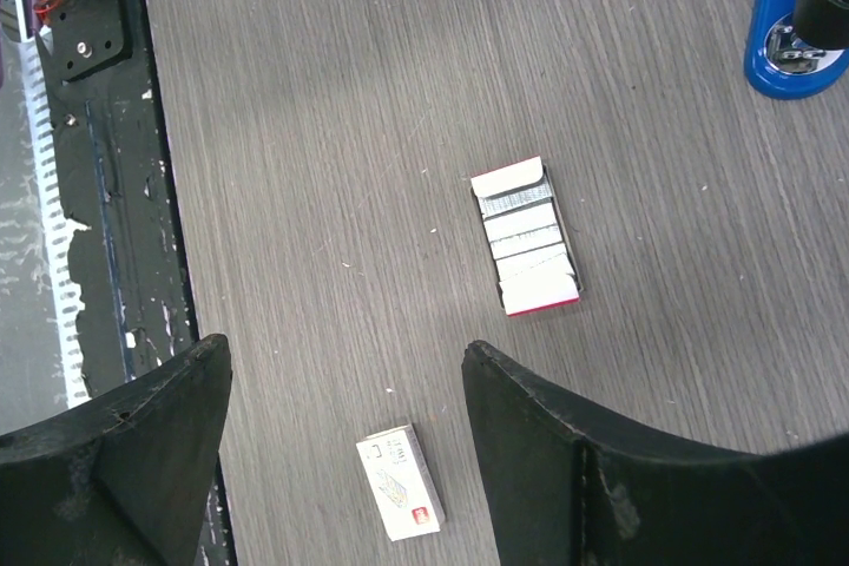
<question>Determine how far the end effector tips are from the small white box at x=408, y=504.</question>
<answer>0.161 m</answer>
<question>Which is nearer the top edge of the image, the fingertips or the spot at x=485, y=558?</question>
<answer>the fingertips</answer>
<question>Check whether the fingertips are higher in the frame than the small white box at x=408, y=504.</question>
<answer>yes</answer>
